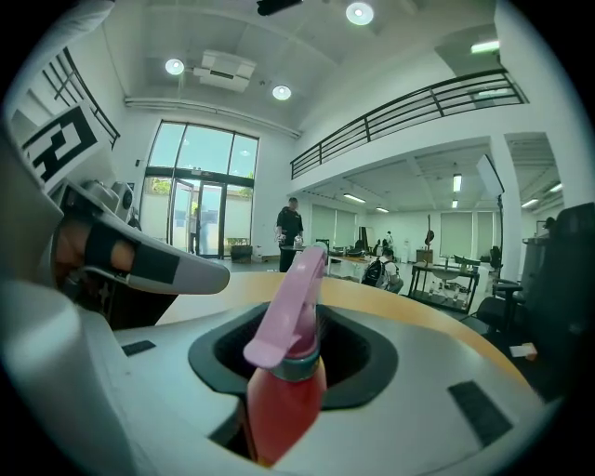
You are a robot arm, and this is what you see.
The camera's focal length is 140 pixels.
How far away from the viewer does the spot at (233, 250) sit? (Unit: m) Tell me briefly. Its depth is about 3.55 m.
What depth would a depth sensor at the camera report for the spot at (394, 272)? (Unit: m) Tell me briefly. Depth: 1.80 m.
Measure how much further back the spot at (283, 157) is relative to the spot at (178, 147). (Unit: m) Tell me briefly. Around 1.44 m deeper.
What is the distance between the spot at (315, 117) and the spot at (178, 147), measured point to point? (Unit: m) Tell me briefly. approx 4.07 m
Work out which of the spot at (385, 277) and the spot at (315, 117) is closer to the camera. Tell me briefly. The spot at (385, 277) is the nearer one.
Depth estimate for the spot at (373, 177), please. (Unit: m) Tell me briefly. Somewhere near 2.89 m.
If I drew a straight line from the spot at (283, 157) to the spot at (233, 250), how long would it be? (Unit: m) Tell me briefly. Around 3.32 m, point to point.
